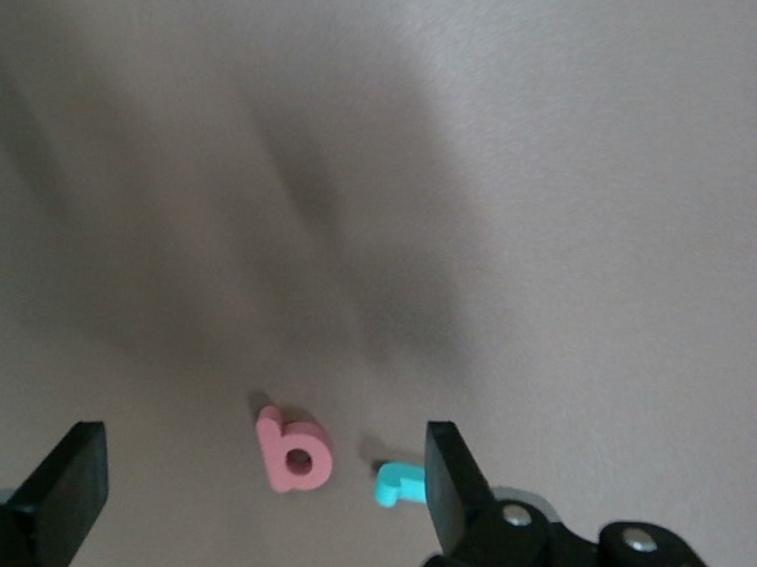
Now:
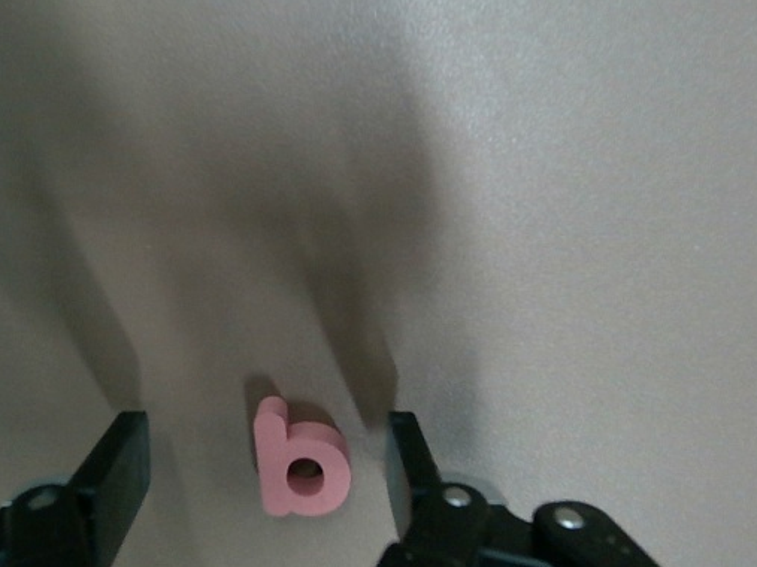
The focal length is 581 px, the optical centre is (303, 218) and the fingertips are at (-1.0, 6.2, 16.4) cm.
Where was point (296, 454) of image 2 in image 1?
[290, 446]
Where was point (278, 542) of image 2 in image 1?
[288, 511]
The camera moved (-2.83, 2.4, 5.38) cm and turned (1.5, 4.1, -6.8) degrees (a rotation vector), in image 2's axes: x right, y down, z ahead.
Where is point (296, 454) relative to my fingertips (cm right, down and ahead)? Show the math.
Same point in image 1: (290, 446)
Lens distortion: small
Corrected for the turn = (290, 446) rotated by (-1.5, -4.1, 6.8) degrees = (220, 459)
Disparity in x = 220 - 296 = -76 px
Pixels from centre = 220 - 303 = -83 px
Depth = (focal length * move right - pixels from centre * move ahead) / disparity = (581 * (-2.83) - (-83) * 5.38) / (-76) = (-1644.23 - (-446.54)) / (-76) = -1197.69 / (-76) = 15.8 cm
Right of the camera = (x - centre x) * depth / focal length = (296 - 303) * 15.8 / 581 = -0.2 cm
Down from the camera = (y - centre y) * depth / focal length = (454 - 218) * 15.8 / 581 = 6.4 cm
Offset = (right, down, depth) - fingertips = (-0.2, 6.4, 15.8) - (-1.0, 6.2, 16.4) = (0.8, 0.2, -0.6) cm
Is that point where the fingertips would close? yes
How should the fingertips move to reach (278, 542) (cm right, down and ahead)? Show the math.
Same point in image 1: (288, 511)
Lens distortion: small
Corrected for the turn = (288, 511) rotated by (-1.5, -4.1, 6.8) degrees = (210, 526)
Disparity in x = 210 - 278 = -68 px
Pixels from centre = 210 - 303 = -93 px
Depth = (focal length * move right - pixels from centre * move ahead) / disparity = (581 * (-2.83) - (-93) * 5.38) / (-68) = (-1644.23 - (-500.34)) / (-68) = -1143.89 / (-68) = 16.8 cm
Right of the camera = (x - centre x) * depth / focal length = (278 - 303) * 16.8 / 581 = -0.7 cm
Down from the camera = (y - centre y) * depth / focal length = (542 - 218) * 16.8 / 581 = 9.4 cm
Offset = (right, down, depth) - fingertips = (-0.7, 9.4, 16.8) - (-1.0, 6.2, 16.4) = (0.3, 3.2, 0.4) cm
Is that point where the fingertips would close? no
